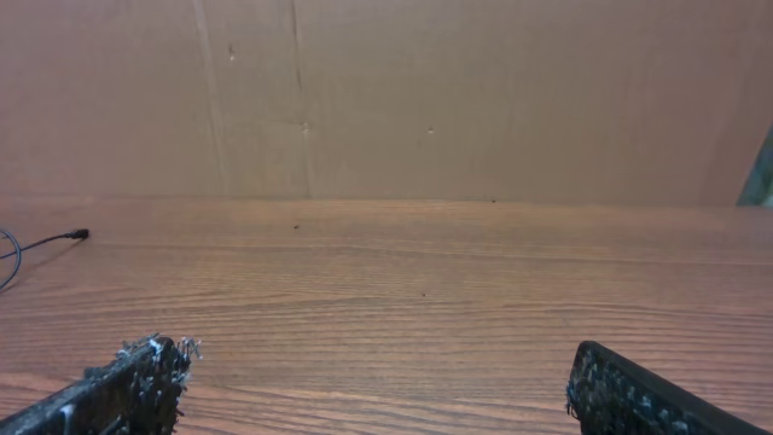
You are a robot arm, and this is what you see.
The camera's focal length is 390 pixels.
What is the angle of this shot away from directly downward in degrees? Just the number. 64
